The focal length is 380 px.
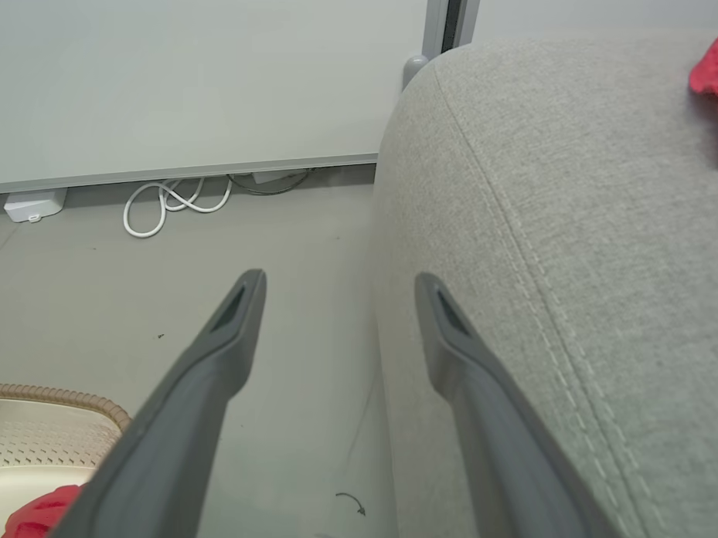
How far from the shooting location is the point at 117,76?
523 mm

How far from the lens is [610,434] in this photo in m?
0.106

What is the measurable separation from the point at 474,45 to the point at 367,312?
34.8cm

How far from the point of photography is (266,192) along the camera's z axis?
723 millimetres

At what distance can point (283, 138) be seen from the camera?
2.071 ft

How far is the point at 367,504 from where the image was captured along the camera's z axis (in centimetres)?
37.9

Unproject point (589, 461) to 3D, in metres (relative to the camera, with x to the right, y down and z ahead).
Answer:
(0.064, 0.054, 0.106)

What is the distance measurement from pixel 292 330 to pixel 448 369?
1.501 feet

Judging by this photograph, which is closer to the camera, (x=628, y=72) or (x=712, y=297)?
(x=712, y=297)

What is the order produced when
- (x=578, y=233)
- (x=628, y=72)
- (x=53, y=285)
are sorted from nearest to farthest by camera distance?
1. (x=578, y=233)
2. (x=628, y=72)
3. (x=53, y=285)

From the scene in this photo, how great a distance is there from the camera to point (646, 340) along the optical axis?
0.374ft

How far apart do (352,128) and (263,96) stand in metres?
0.154

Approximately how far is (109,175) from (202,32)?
0.311 m

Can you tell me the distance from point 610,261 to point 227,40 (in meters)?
0.561

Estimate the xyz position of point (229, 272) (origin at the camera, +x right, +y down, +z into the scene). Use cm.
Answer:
(-20.5, 0.6, 58.9)

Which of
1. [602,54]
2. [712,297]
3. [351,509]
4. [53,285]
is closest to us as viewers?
[712,297]

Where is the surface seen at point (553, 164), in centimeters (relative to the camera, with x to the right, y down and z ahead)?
(8.8, -4.8, 17.3)

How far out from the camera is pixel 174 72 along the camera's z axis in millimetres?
531

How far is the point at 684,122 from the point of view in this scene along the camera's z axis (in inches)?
6.75

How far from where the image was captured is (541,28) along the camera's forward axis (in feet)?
1.805

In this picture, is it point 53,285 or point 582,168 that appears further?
point 53,285

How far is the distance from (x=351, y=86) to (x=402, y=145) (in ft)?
1.167

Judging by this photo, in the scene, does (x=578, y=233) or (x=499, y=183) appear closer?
(x=578, y=233)
